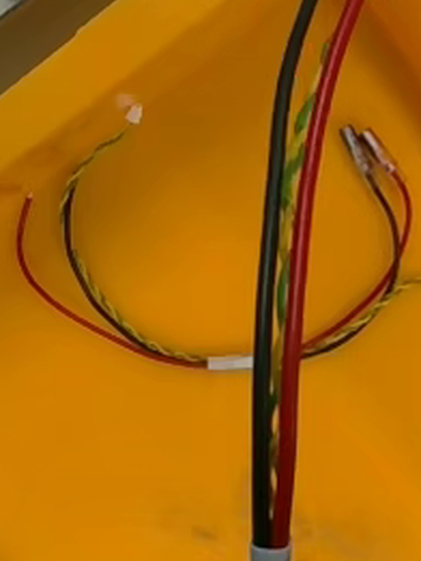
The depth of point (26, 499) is 32.3 centimetres.
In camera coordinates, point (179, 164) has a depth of 29.1 centimetres.
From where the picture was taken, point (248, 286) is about 29.9 centimetres away.
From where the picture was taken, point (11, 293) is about 30.6 centimetres away.
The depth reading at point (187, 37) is 22.5 centimetres.
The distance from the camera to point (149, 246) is 29.8 centimetres.
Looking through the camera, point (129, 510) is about 32.0 centimetres away.
